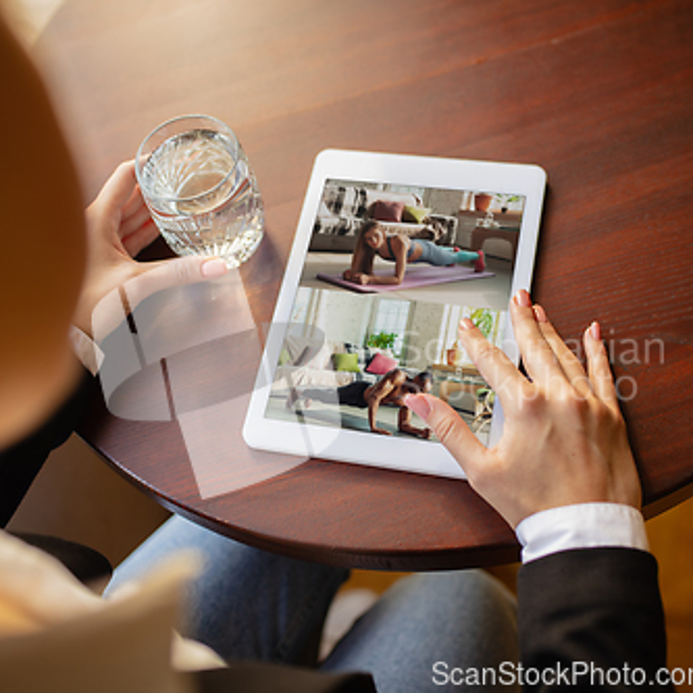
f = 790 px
<question>In this image, is the white tablet over 100 cm away from the camera? Write 1 for yes and 0 for no.</question>
<answer>0</answer>
<question>I'd like the distance from the camera to the shirt cuff at (x=581, y=529). In cm, please.</question>
<answer>50.7</answer>
<question>Depth to the point at (x=469, y=373), please. In cm, please.</question>
<answer>56.7</answer>
